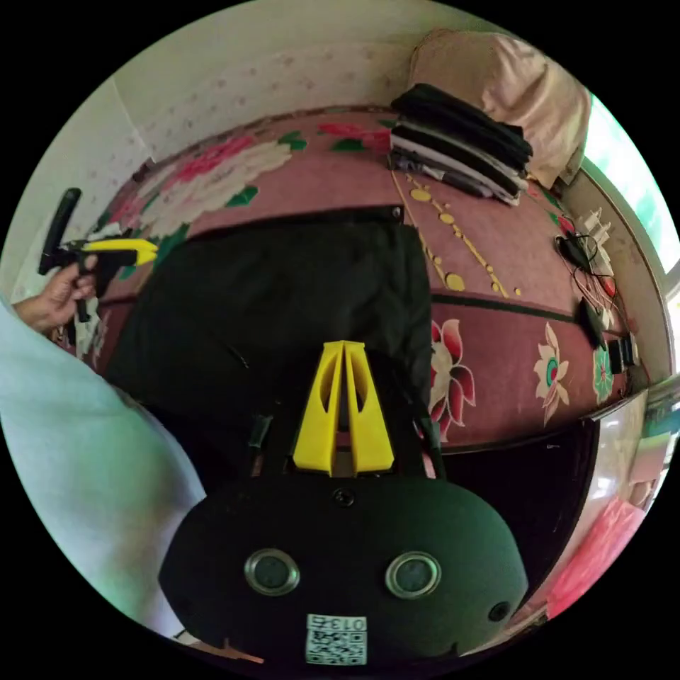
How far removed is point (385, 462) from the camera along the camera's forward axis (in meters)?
0.059

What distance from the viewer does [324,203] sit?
1.195 feet

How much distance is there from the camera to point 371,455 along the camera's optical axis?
0.061 meters

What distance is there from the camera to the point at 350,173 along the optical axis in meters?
0.406

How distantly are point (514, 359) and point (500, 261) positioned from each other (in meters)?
0.203

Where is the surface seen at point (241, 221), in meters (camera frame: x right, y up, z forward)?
(-0.230, 0.283, 0.365)

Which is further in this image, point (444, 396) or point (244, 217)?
point (244, 217)

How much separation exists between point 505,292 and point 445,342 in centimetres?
17.7

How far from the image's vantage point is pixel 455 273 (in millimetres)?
297

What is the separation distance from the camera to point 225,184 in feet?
1.452

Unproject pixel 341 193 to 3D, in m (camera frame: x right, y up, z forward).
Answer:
(-0.002, 0.346, 0.374)

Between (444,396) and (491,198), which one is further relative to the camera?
(491,198)

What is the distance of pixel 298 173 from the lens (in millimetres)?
419

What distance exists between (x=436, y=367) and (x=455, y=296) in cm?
12.5

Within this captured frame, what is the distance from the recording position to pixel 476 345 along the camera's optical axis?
262 mm

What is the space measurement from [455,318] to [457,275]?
0.085 metres

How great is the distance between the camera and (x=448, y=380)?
25.2 centimetres

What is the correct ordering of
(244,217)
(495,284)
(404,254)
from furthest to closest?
(244,217)
(495,284)
(404,254)

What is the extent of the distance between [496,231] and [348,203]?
0.346m

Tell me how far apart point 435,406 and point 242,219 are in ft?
1.737

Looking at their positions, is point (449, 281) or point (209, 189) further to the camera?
point (209, 189)

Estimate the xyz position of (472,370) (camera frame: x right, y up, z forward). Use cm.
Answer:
(19.3, -3.5, 25.4)

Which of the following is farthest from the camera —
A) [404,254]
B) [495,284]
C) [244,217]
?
[244,217]
